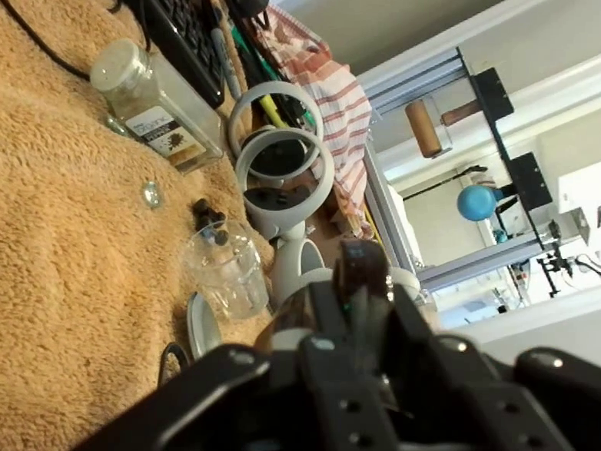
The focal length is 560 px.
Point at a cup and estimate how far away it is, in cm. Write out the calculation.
Location: (220, 250)
Edge pixels: (206, 226), (251, 316)
Apparent size = sqrt((251 - 206)**2 + (316 - 226)**2) = 101 px
Physical size ~ 7.4 cm
Distance from the camera = focal length * physical size / apparent size = 560 * 7.4 / 101 = 41.0 cm
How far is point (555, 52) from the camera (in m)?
2.852
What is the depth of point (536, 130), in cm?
374.6
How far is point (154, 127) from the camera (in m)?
0.391
